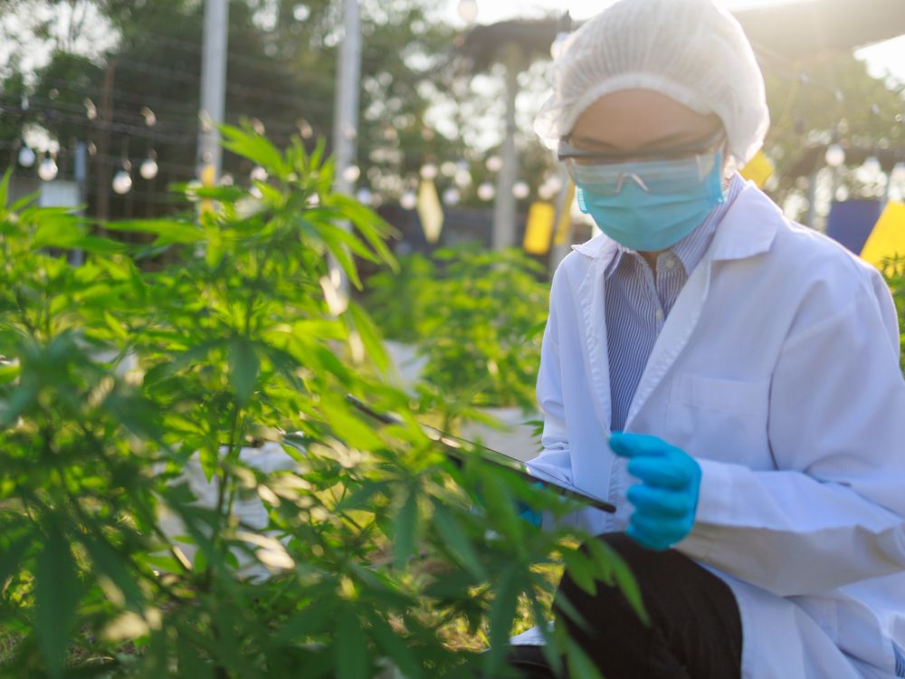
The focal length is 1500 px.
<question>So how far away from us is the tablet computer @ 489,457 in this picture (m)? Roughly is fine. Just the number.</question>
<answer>1.1</answer>
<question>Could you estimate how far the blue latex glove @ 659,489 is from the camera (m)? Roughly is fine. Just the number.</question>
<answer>1.2</answer>
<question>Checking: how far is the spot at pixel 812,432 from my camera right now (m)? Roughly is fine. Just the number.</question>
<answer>1.3</answer>
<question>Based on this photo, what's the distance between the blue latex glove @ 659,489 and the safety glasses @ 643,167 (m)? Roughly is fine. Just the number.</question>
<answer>0.3</answer>
